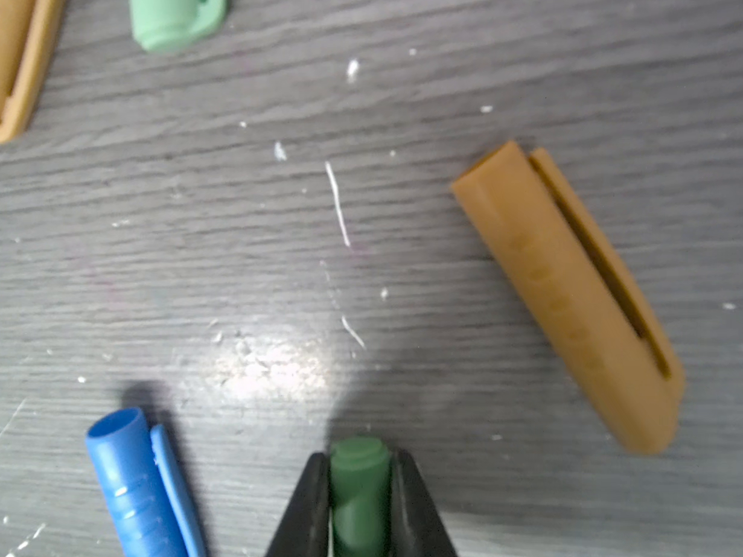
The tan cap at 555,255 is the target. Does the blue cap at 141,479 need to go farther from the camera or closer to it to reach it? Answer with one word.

closer

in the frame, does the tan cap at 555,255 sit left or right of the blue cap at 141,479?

right

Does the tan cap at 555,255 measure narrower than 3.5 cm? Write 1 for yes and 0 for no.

1

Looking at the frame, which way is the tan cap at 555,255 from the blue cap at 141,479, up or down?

up

